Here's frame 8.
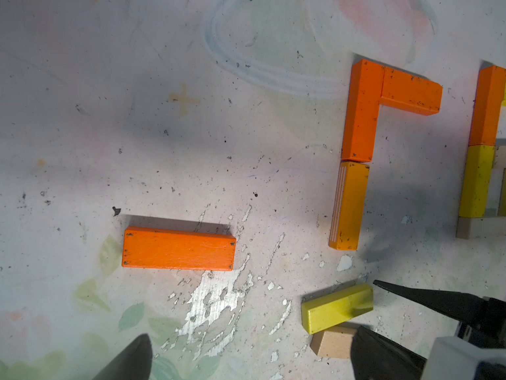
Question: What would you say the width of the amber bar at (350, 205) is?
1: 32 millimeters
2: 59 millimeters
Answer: 1

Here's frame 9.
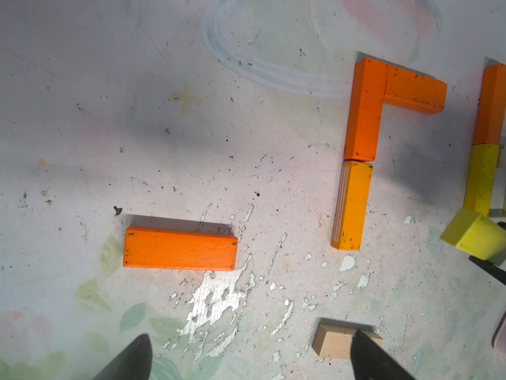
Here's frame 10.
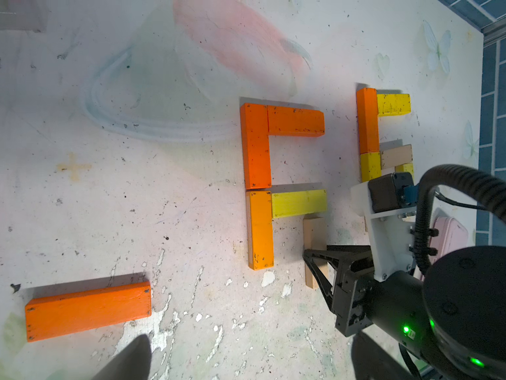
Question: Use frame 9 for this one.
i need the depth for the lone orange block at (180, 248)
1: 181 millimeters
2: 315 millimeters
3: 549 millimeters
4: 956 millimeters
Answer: 1

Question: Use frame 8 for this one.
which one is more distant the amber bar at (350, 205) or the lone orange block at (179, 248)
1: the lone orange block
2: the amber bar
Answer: 2

